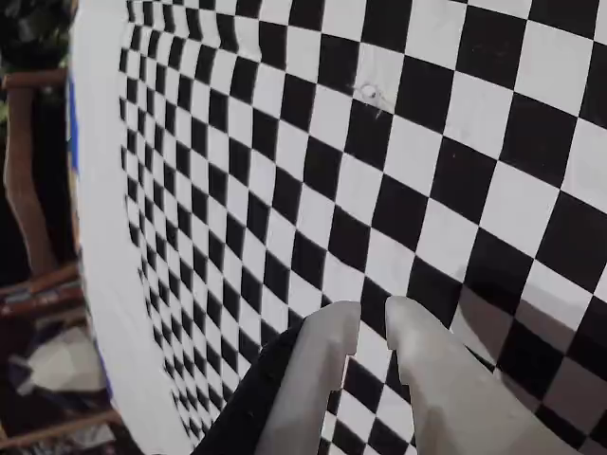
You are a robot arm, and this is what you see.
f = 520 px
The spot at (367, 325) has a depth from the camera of 19.9cm.
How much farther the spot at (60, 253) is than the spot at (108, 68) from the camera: 40.5cm.
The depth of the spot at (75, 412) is 155.0cm.
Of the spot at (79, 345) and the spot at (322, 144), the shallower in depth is the spot at (322, 144).
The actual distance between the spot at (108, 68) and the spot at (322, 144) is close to 31.1cm.
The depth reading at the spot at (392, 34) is 15.7cm.
